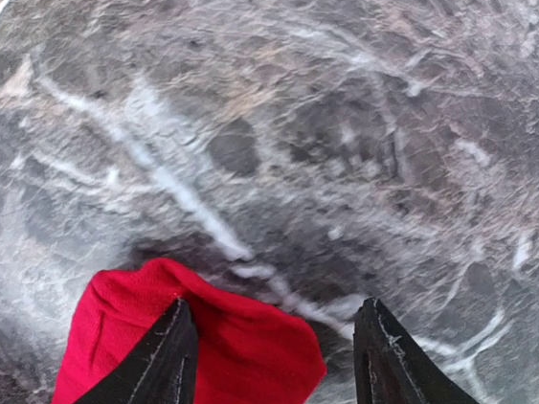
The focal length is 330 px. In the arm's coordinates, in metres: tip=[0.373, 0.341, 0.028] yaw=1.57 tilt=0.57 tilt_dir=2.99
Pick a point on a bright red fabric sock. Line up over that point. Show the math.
Bright red fabric sock: pixel (259, 361)
Where the gripper would land: (272, 283)
Offset right in the image ≈ -0.005 m
Offset up in the image ≈ -0.024 m
Image right, in the arm's axes = (cos(yaw), sin(yaw)) = (cos(1.57), sin(1.57)) = (0.001, 1.000)
Image up, in the arm's axes = (-sin(yaw), cos(yaw)) = (-1.000, 0.001)
Move = offset right · image right + offset up · image up = -0.005 · (0.001, 1.000) + (-0.024) · (-1.000, 0.001) = (0.024, -0.005) m
Goal = tip + move = (0.373, 0.341) + (0.024, -0.005) = (0.397, 0.336) m
Length of the move = √(0.024² + (-0.005)²) = 0.025 m
Lined up before the move (within 0.02 m)? 0.025 ≥ 0.02, so no
